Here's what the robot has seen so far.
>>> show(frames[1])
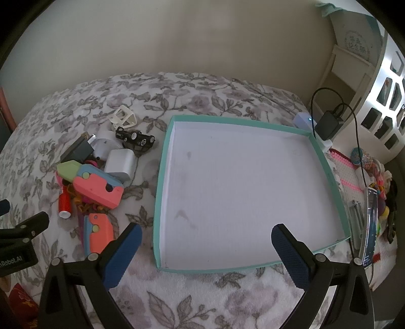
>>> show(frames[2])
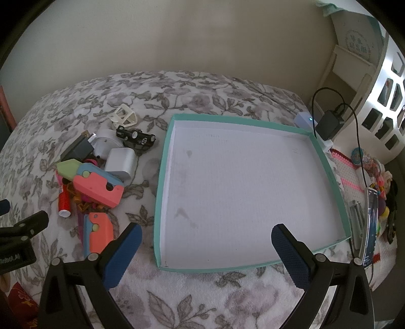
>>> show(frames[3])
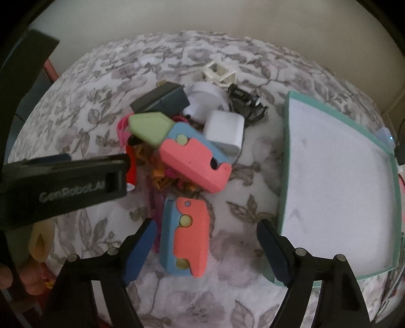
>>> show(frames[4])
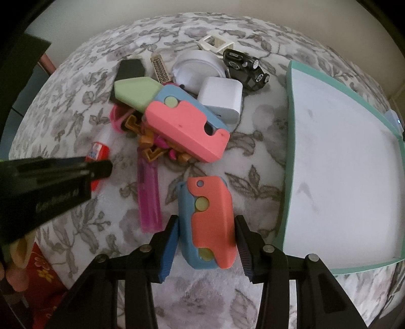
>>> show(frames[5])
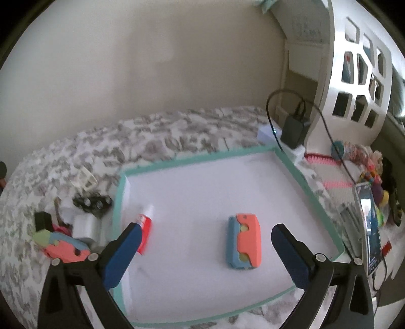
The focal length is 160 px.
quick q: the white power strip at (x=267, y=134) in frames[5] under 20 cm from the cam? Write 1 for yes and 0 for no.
0
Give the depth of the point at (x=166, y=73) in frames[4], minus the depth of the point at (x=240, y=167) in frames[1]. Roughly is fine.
-9 cm
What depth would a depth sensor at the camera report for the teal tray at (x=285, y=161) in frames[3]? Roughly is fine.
14 cm
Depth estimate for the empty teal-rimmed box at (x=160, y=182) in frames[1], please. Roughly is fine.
18 cm
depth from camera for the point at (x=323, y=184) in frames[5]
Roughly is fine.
26 cm
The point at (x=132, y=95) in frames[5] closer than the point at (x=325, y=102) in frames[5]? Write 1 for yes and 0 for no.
0
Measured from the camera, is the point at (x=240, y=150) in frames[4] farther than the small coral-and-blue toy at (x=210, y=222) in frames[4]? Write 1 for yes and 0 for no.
1
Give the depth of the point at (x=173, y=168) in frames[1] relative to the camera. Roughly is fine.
22 cm
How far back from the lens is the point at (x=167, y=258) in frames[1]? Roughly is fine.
16 cm
